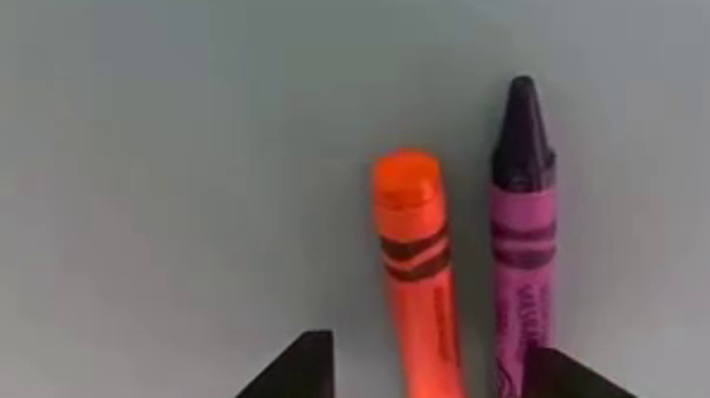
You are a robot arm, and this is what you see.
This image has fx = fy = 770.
Which has more distance from the camera: point (113, 20) or point (520, 339)? Answer in a sentence.
Answer: Point (520, 339) is further away.
How far away does point (337, 291) sit from the point where this was shot? Roughly is fine. Tell me briefly.
Answer: Looks like 115 mm.
Is it more than 200 mm from the camera to point (365, 175)? (Y/N)
Answer: N
How far does the camera sit from point (651, 132)? Roughly is fine. Tell me briefly.
Answer: About 106 mm.
Tell me the distance from the viewpoint to point (106, 358). Roughly is fine. Tell me briefly.
Answer: Approximately 119 mm.
What's the distance from my viewpoint to point (337, 79)? Roughly is fine. Tell me briefly.
Answer: About 98 mm.
I need the actual distance from point (337, 291) to point (106, 358), not the on-screen one. Roughly is fine. Tell me briefly.
Answer: Best guess: 38 mm.
